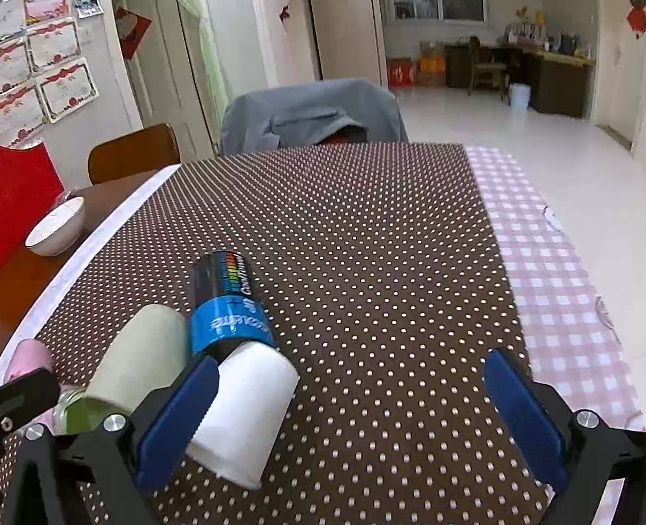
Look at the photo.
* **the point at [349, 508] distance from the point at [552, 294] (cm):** 24.8
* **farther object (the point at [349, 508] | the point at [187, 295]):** point at [187, 295]
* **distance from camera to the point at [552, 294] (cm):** 25.1
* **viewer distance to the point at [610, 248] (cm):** 117.1
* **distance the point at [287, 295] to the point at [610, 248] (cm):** 167.9
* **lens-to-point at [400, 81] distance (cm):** 375.0
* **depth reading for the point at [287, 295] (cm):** 31.4
